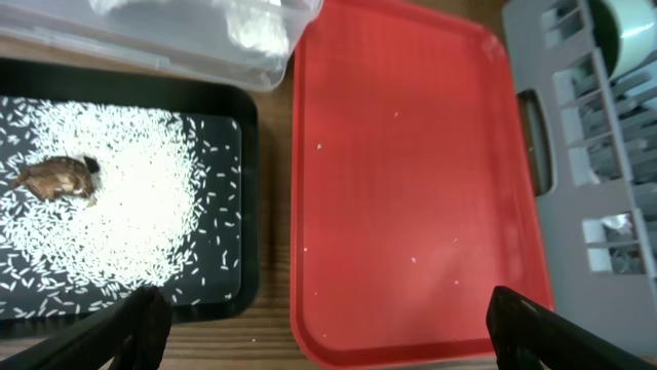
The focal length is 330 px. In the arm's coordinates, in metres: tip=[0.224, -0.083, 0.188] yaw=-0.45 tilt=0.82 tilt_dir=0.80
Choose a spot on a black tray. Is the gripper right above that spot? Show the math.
Black tray: at (33, 80)
Spot straight below the gripper: (253, 295)
Offset right in the image ≈ -0.176 m
Offset up in the image ≈ 0.153 m
Image right, in the arm's axes = (cos(yaw), sin(yaw)) = (cos(-0.45), sin(-0.45)) = (0.900, -0.435)
Image up, in the arm's axes = (-sin(yaw), cos(yaw)) = (0.435, 0.900)
Move = offset right · image right + offset up · image up = -0.176 · (0.900, -0.435) + 0.153 · (0.435, 0.900) = (-0.092, 0.214) m
Goal = tip + move = (0.224, -0.083) + (-0.092, 0.214) = (0.132, 0.131) m
Distance to move = √((-0.092)² + 0.214²) = 0.233 m
Lined up (within 0.02 m)? 0.233 ≥ 0.02, so no
